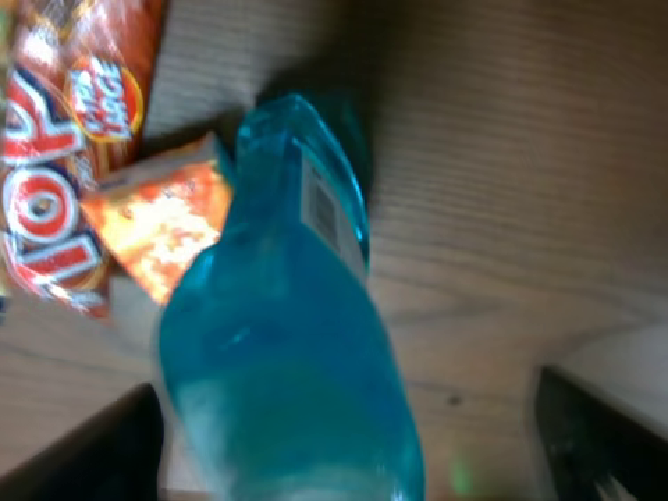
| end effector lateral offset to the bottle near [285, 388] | left by 7 mm |
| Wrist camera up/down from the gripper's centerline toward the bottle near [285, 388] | up |
